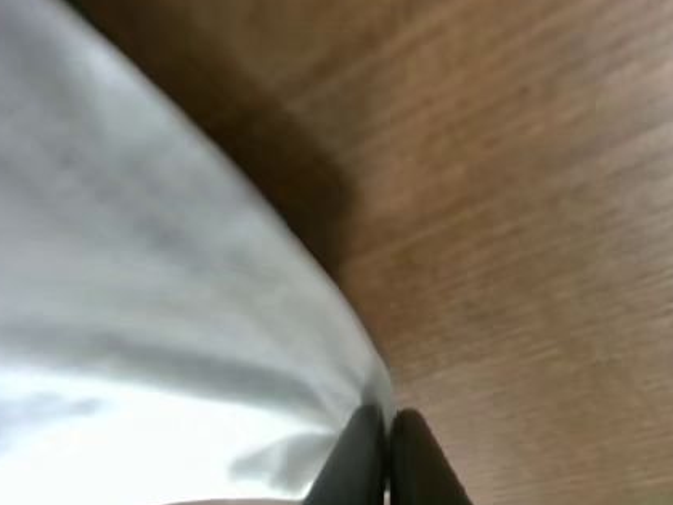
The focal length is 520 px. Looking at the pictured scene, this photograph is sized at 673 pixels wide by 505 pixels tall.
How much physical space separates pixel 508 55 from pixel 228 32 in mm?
37

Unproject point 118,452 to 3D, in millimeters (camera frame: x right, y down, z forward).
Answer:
(-55, 51, 138)

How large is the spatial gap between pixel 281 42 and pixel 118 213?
0.043m

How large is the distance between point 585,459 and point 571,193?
66 mm

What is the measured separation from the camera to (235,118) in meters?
0.077

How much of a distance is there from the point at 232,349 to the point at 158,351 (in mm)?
17

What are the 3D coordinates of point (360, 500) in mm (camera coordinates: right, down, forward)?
(3, 29, 61)

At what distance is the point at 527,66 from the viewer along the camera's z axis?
0.064 m

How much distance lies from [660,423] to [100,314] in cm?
11.3

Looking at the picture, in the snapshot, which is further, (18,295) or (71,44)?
(18,295)

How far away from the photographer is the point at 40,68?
0.256 ft

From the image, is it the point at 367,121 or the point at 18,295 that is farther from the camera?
the point at 18,295

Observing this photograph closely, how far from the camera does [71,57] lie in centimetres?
7.6

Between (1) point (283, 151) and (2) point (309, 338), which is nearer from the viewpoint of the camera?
(1) point (283, 151)

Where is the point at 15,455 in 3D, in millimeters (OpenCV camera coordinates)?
(-86, 55, 149)

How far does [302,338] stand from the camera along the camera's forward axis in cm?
10.0

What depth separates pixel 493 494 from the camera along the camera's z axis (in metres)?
0.122

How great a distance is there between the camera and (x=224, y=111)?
0.253 ft

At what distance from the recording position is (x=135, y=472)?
0.467ft

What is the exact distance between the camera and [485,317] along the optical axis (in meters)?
0.090
